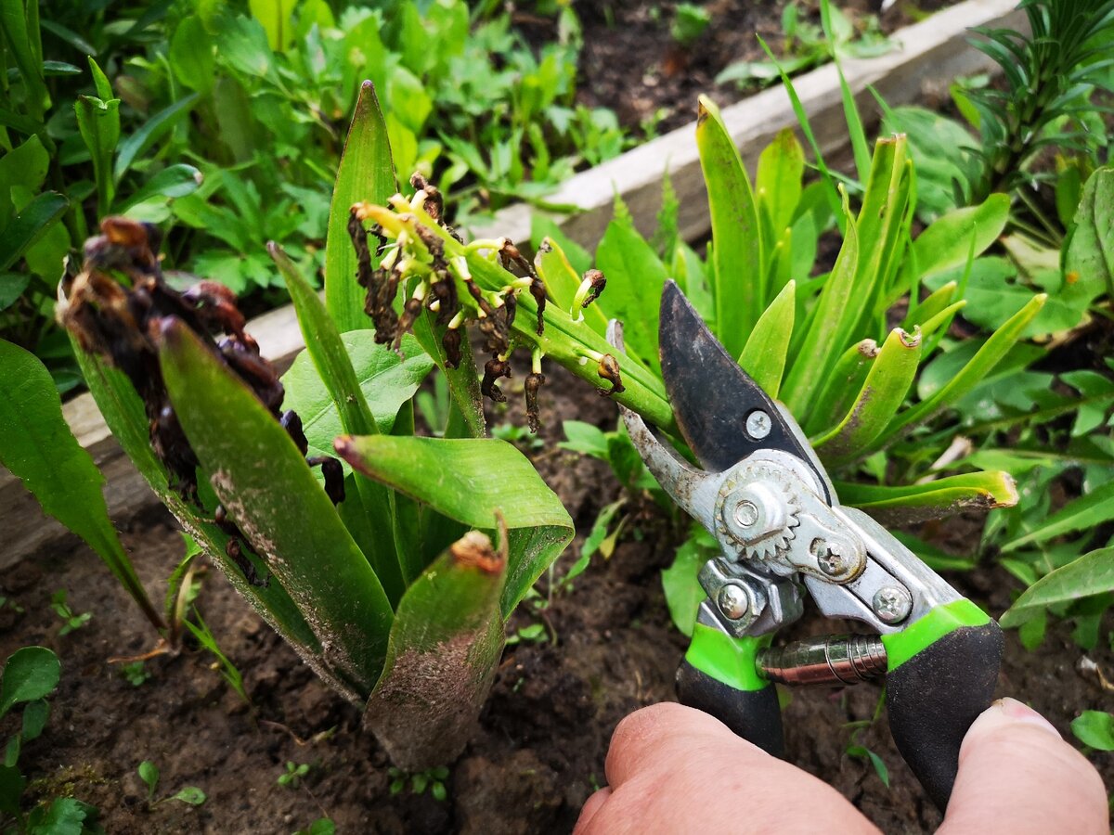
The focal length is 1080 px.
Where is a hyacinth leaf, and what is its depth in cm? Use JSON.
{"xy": [266, 507], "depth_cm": 24.6}
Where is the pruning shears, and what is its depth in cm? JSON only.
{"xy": [798, 558], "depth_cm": 29.9}
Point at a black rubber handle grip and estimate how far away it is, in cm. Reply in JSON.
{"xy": [941, 702], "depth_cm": 28.4}
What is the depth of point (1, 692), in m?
0.33
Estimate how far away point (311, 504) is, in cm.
25.1
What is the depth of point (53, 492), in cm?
32.3
